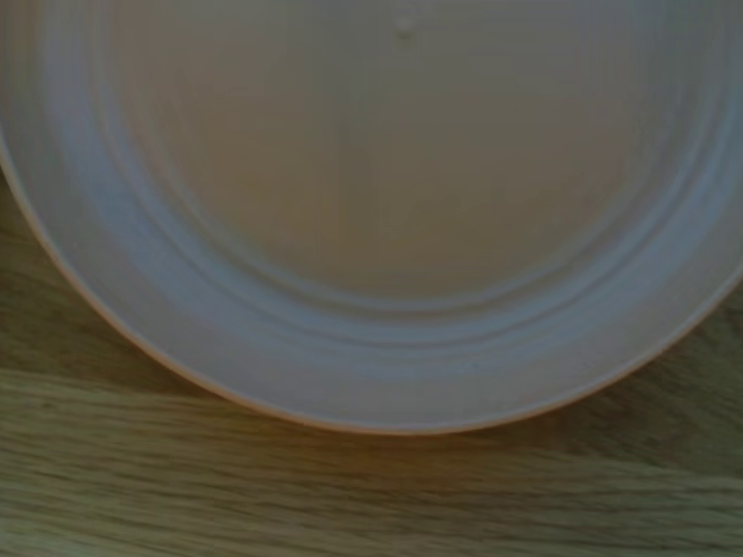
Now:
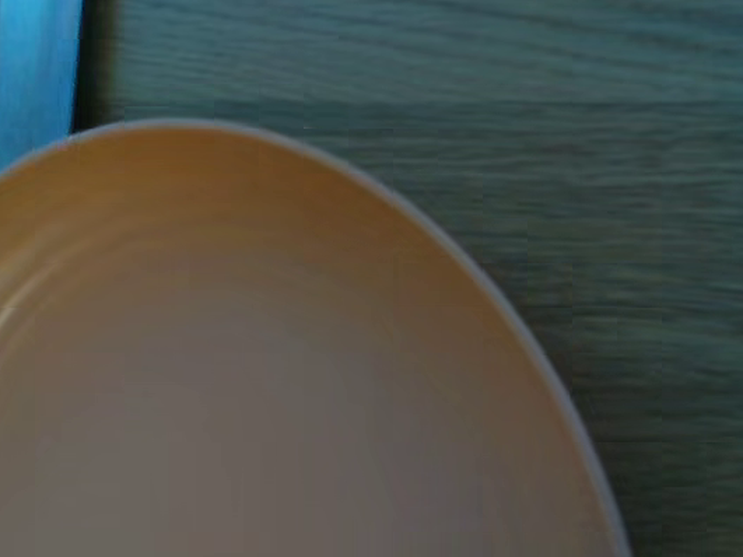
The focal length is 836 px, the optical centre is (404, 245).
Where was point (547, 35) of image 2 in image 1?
out of view
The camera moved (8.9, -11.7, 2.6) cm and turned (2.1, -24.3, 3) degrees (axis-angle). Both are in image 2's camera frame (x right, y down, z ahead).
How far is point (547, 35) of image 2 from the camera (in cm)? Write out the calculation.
In image 1: out of view, so can't triangulate
Depth ≈ 19.5 cm
